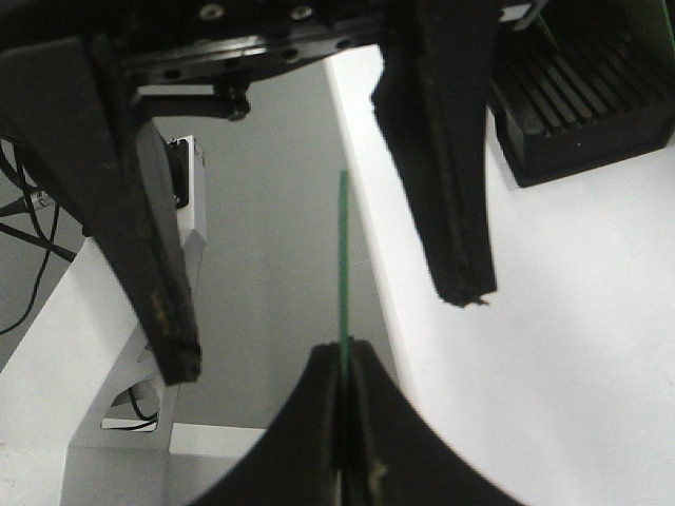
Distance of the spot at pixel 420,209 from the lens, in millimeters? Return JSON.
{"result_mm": 139}

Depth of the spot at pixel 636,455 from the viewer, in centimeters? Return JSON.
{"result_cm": 23.3}

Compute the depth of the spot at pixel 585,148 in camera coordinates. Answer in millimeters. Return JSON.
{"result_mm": 331}

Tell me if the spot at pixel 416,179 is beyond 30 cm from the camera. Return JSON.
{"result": false}

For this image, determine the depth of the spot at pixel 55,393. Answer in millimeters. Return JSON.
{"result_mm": 411}

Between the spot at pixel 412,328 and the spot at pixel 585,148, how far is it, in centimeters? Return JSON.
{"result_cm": 16.1}

